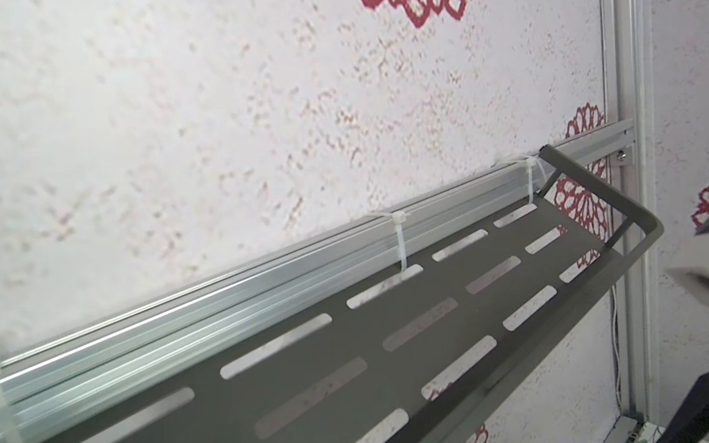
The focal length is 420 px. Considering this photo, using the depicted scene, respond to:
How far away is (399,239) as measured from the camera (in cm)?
30.4

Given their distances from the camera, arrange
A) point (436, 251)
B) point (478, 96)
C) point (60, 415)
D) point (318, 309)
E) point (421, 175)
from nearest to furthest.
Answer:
point (60, 415), point (318, 309), point (436, 251), point (421, 175), point (478, 96)

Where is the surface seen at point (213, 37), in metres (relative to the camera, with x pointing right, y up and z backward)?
(-0.079, 0.096, -0.227)

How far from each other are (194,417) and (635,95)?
0.67 m

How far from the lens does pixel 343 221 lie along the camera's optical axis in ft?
0.98

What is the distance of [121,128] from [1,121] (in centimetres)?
4.8

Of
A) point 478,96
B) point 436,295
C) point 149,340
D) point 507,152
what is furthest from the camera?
point 507,152

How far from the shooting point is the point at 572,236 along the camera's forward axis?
1.335ft

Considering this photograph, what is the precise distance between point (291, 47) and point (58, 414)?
22.3 centimetres

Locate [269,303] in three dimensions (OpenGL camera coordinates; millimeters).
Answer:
(-51, -45, -239)

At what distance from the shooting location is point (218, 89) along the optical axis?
0.23 m

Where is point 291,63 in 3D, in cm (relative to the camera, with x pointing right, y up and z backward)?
(-4.2, 9.3, -26.4)

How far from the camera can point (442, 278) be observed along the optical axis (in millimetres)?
308

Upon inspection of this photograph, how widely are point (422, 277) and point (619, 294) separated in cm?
50.4

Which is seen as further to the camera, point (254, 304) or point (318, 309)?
point (318, 309)

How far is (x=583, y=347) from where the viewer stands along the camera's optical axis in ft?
1.95

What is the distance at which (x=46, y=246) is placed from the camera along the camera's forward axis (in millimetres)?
178

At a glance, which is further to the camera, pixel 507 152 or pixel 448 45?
pixel 507 152

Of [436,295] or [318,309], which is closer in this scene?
[318,309]

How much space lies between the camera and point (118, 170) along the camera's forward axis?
0.20m

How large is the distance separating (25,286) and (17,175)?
4.7cm

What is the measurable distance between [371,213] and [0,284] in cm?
22.8

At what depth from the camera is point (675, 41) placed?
599mm
